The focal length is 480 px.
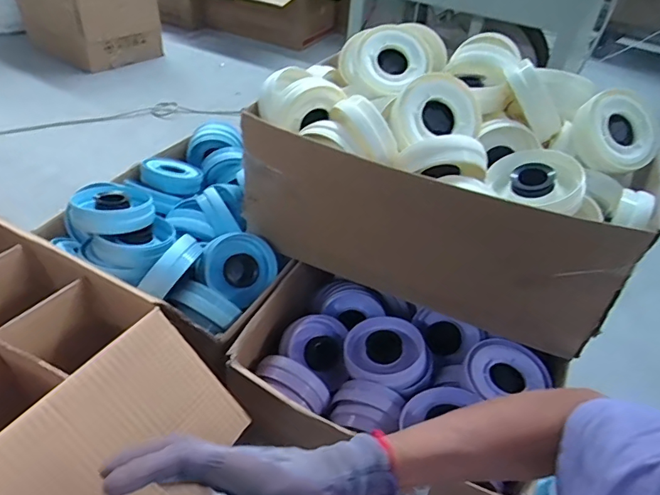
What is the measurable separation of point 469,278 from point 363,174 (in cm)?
23.3

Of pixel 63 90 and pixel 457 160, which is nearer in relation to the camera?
pixel 457 160

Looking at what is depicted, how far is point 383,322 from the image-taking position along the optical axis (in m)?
0.825

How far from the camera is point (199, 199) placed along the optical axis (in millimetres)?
891

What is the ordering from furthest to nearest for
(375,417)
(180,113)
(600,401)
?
(180,113)
(375,417)
(600,401)

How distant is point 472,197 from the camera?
2.054ft

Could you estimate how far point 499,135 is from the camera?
0.744 m

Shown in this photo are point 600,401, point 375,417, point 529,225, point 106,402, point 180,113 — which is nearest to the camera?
point 600,401

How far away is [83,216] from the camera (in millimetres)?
784

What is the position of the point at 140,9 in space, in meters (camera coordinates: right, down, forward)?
(-0.868, -1.089, 2.210)

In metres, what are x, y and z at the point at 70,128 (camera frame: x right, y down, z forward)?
(-0.949, -0.433, 1.753)

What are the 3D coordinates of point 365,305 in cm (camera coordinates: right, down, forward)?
(7.1, 11.7, 94.6)

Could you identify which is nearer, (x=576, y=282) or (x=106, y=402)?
(x=106, y=402)

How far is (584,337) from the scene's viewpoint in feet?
2.310

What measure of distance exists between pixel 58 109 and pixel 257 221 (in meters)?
1.764

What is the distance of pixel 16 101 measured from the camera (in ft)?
6.799

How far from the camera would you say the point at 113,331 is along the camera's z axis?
2.112 feet

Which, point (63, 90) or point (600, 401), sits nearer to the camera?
point (600, 401)

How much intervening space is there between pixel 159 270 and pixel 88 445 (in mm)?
338

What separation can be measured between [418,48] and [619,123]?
33.6 cm

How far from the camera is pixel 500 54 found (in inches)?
32.43

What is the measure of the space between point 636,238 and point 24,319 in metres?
0.727

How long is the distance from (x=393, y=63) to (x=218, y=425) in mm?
629
